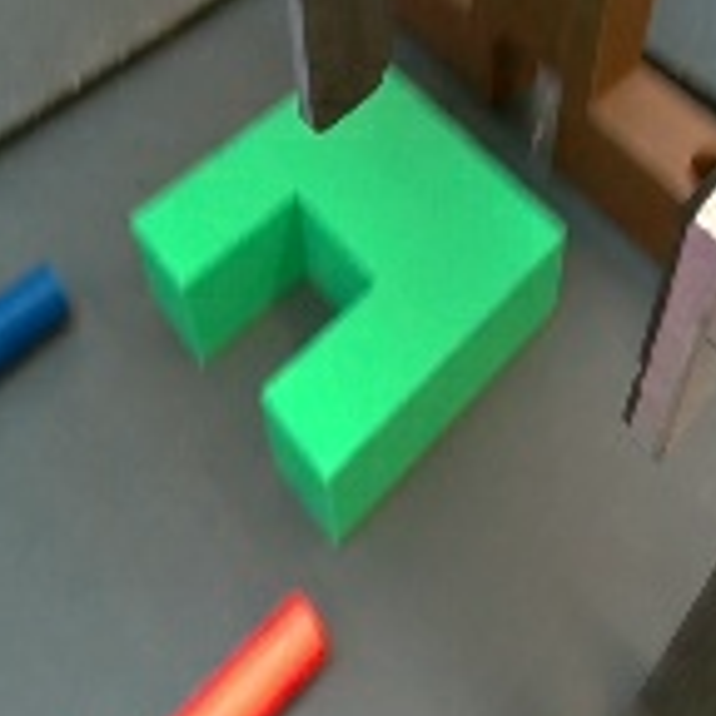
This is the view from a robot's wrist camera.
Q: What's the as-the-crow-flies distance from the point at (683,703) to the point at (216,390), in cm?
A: 15.9 cm
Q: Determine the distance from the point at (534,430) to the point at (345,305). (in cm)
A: 7.2 cm
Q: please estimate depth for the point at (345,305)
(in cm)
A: 27.0 cm
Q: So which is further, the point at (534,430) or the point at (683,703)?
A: The point at (534,430)
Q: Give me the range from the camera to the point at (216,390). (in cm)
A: 26.3 cm
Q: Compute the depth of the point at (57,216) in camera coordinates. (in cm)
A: 30.3 cm
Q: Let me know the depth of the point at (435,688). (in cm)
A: 21.3 cm
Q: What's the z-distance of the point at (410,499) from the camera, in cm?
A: 24.0 cm
